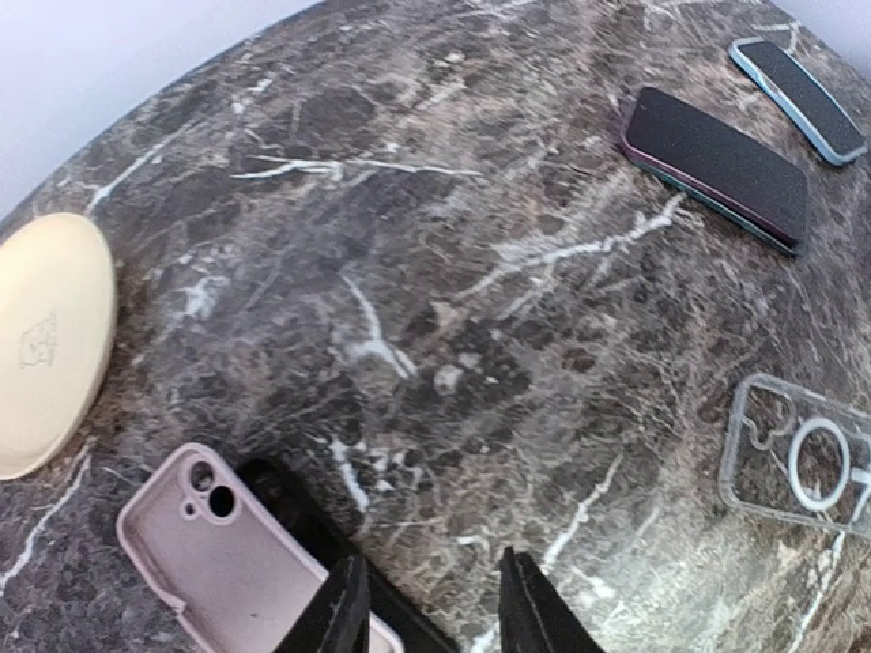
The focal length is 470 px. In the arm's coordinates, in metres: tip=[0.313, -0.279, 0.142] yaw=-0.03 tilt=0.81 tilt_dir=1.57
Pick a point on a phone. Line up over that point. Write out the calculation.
Phone: at (675, 142)
Going straight down, the gripper lands at: (444, 539)
Gap right in the image ≈ 0.161 m
Gap up in the image ≈ 0.226 m
Image right, in the arm's axes = (cos(yaw), sin(yaw)) = (cos(-0.03), sin(-0.03)) = (1.000, -0.030)
Image up, in the arm's axes = (-sin(yaw), cos(yaw)) = (0.030, 1.000)
Move = gap right · image right + gap up · image up = 0.161 · (1.000, -0.030) + 0.226 · (0.030, 1.000) = (0.168, 0.221) m
New position = tip + move = (0.313, -0.279) + (0.168, 0.221) = (0.481, -0.058) m
Distance to move = √(0.168² + 0.221²) = 0.278 m
Lined up already (within 0.02 m)? 0.278 ≥ 0.02, so no
